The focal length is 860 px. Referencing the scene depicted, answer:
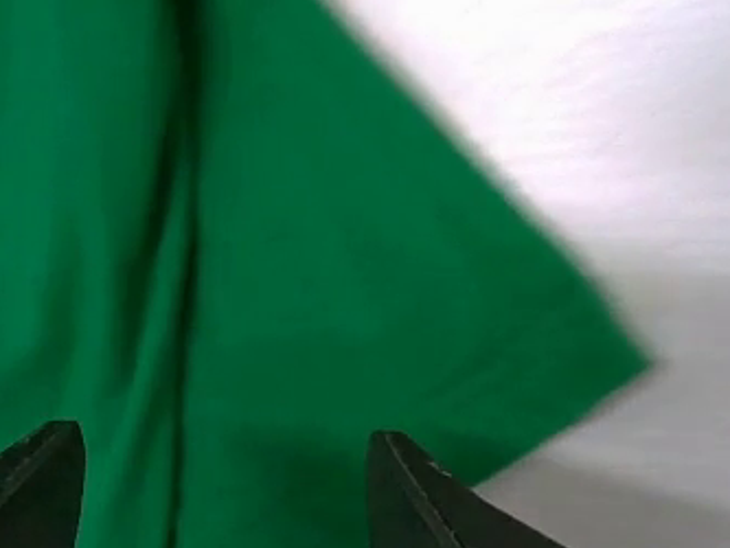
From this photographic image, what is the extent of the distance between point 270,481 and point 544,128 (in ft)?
0.322

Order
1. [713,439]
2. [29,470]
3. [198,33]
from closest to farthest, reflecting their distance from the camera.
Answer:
1. [29,470]
2. [713,439]
3. [198,33]

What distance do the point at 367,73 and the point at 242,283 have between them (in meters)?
0.053

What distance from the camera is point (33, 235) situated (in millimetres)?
205

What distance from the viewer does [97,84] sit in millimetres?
190

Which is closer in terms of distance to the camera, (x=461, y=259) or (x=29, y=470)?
(x=29, y=470)

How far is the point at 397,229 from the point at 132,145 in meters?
0.063

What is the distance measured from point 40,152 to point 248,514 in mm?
100

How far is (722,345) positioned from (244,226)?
0.098m

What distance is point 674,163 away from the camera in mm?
161

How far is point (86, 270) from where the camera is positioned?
204mm

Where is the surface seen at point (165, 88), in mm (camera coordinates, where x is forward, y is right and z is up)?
(187, -44, 40)

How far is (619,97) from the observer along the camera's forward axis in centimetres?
16.2

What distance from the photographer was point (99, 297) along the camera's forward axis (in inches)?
7.92

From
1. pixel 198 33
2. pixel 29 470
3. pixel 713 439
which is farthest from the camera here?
pixel 198 33

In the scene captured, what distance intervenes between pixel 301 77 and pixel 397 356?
0.061 metres

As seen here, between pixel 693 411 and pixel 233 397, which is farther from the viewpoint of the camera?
pixel 233 397

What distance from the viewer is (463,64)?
17.1cm

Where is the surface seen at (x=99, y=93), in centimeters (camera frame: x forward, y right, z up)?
(19.0, -5.9, 4.0)

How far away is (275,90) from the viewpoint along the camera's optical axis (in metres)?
0.184

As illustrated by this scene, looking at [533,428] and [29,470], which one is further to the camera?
[533,428]

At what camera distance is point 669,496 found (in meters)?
0.169

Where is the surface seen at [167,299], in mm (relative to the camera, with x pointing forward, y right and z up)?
(197, -46, -6)
